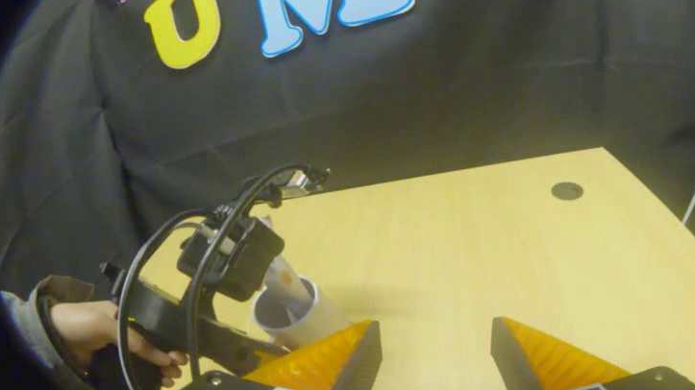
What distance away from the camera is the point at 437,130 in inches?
21.95

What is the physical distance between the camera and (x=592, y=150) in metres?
0.466

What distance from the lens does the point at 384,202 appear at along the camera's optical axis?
1.930 ft

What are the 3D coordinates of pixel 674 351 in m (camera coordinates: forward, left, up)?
(0.126, -0.289, -0.182)

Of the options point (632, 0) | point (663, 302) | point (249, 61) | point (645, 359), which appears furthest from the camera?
point (249, 61)

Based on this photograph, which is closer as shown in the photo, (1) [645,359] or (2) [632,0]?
(1) [645,359]

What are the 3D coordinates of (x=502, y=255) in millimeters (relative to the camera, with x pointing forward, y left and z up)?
(354, -196, -91)

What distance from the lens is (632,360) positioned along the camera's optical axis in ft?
0.500

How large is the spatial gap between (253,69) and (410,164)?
1.434 ft

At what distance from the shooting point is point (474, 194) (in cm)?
49.9

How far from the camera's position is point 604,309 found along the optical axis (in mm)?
217

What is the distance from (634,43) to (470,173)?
442 millimetres

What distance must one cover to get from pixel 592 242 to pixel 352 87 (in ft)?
1.680

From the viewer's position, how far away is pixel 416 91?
20.73 inches

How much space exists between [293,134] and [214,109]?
25.5cm

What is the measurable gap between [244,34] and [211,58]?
0.404 ft

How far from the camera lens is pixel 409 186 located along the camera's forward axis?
0.605 metres

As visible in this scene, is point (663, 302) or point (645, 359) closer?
point (645, 359)

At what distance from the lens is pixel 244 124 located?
0.720 m

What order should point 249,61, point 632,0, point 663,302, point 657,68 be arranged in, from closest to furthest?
1. point 663,302
2. point 632,0
3. point 657,68
4. point 249,61

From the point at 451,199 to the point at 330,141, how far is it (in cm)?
29.8

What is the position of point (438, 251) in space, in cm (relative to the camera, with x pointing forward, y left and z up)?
(41.2, -12.5, -9.1)

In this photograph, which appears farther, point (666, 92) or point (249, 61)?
point (249, 61)
